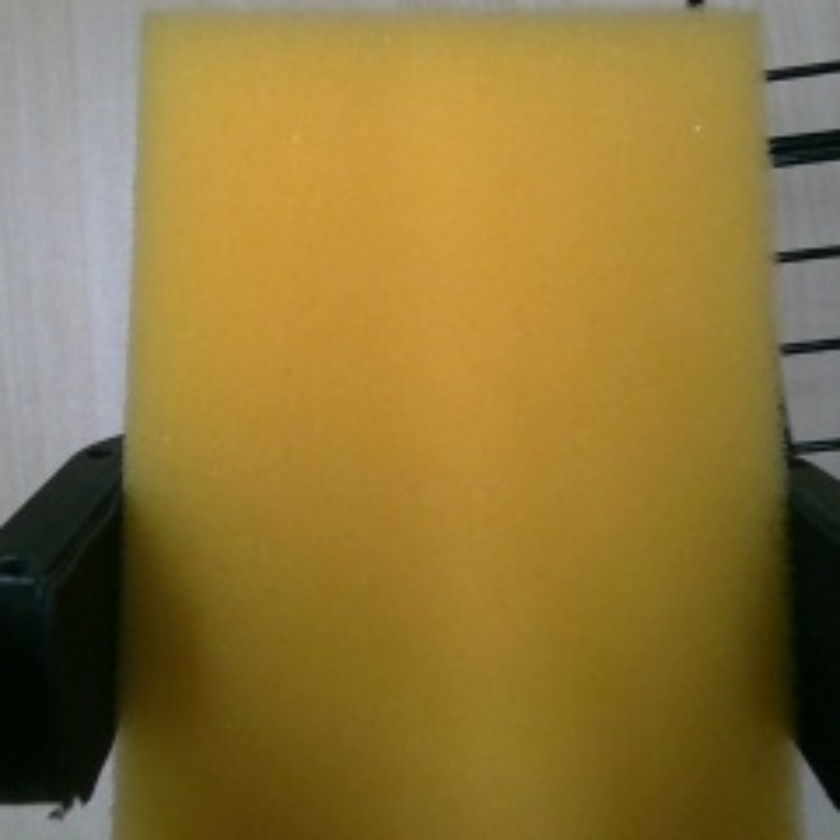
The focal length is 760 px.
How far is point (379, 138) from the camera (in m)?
0.074
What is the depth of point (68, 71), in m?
0.190
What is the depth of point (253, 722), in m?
0.073
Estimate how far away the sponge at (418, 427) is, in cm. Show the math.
Physical span: about 6.5 cm
Opposite edges: (131, 427), (778, 427)
Apparent span = 778 - 131 = 647 px
Depth = focal length * physical span / apparent span = 760 * 6.5 / 647 = 7.6 cm
